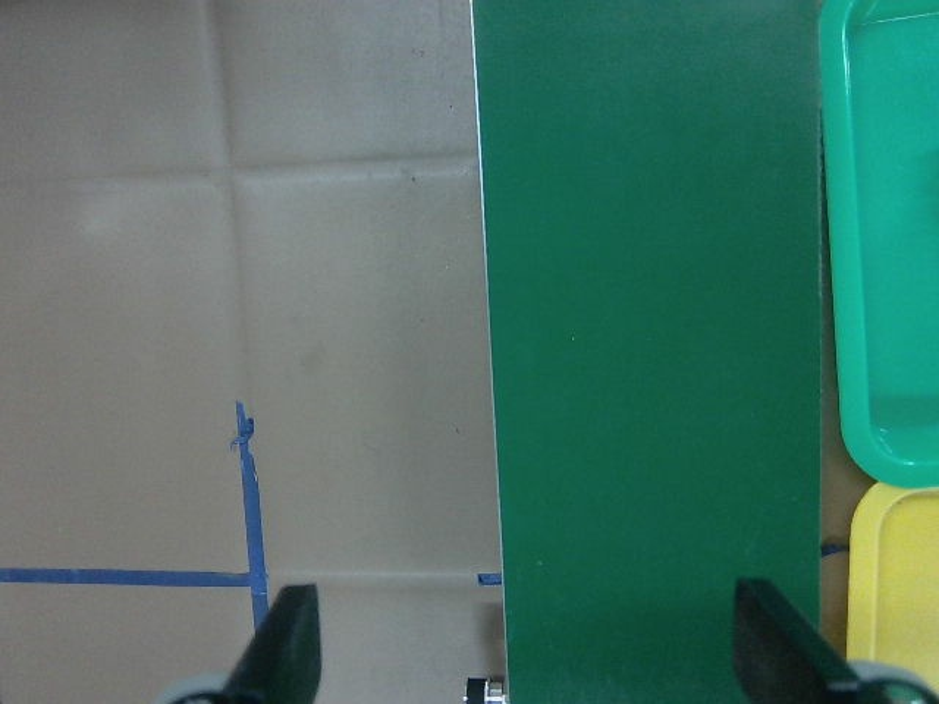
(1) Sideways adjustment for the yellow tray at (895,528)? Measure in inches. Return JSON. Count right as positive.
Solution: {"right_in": 8.7}
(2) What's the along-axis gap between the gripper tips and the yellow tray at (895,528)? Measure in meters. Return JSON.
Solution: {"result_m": 0.210}
